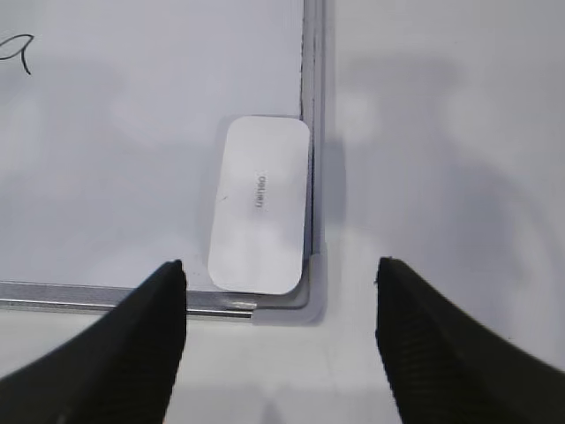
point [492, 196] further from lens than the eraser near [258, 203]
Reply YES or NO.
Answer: YES
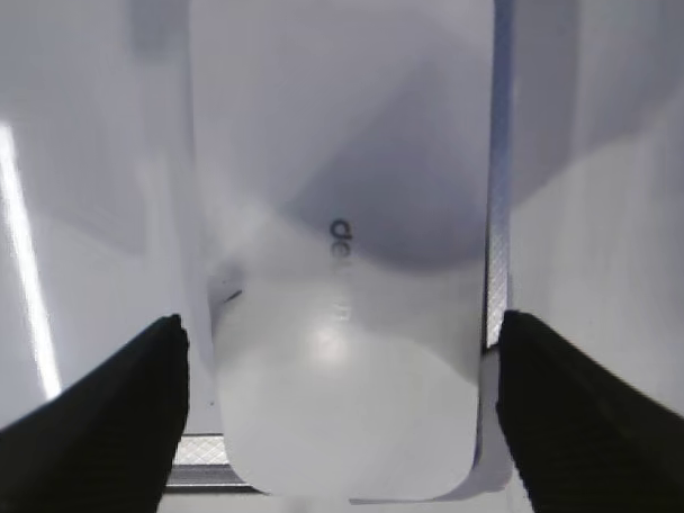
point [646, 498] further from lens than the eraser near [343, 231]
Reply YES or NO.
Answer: NO
